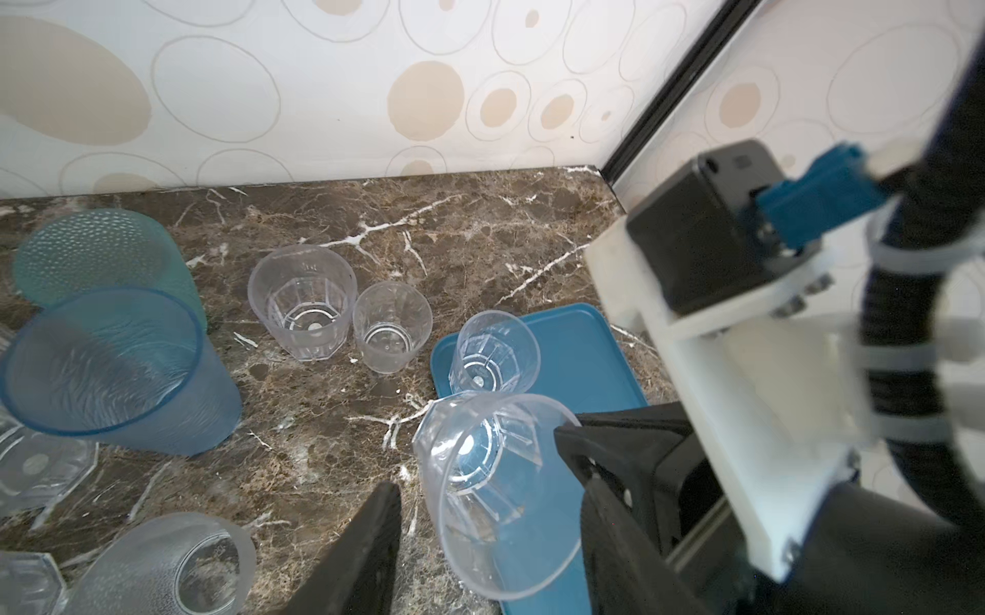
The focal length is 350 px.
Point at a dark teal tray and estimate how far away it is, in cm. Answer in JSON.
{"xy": [586, 376], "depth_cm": 46.0}
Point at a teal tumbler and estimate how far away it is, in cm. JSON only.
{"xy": [97, 248], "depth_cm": 25.7}
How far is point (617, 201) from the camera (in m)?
0.679
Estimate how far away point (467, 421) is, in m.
0.160
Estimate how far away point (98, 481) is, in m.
0.268
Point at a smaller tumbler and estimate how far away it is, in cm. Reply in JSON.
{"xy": [391, 316], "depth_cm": 39.5}
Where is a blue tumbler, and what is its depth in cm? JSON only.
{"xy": [114, 372], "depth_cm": 24.5}
